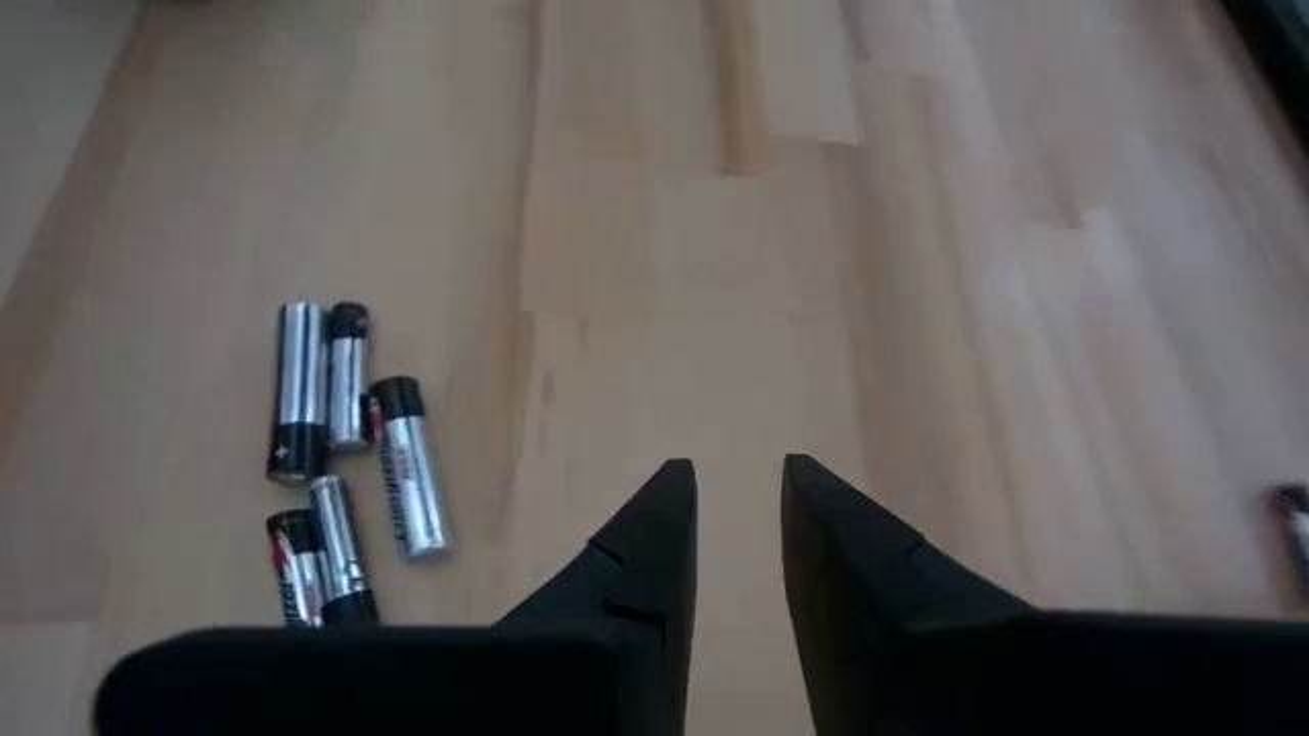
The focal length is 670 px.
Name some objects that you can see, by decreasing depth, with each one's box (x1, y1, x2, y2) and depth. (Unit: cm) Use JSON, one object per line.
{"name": "silver and black battery", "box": [329, 303, 368, 452], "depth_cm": 18.7}
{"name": "silver and black battery", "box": [370, 376, 450, 560], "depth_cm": 17.7}
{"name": "silver and black battery", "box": [266, 303, 327, 485], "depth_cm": 16.8}
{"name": "silver and black battery", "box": [266, 509, 325, 628], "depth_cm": 16.1}
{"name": "silver and black battery", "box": [309, 474, 380, 626], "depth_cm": 15.9}

